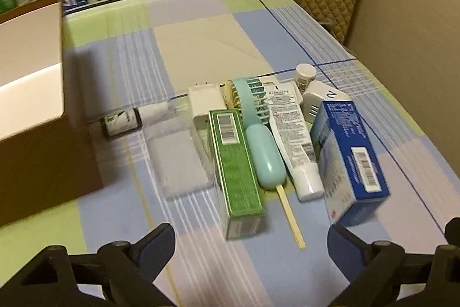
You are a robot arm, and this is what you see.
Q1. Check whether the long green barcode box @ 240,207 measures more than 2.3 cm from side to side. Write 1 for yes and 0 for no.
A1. 1

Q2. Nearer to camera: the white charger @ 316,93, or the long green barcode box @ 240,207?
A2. long green barcode box

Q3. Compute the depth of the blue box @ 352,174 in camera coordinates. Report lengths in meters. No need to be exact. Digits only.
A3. 0.26

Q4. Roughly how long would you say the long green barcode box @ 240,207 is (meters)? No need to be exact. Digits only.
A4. 0.12

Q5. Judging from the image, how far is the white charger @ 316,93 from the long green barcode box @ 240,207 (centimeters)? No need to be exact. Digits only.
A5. 18

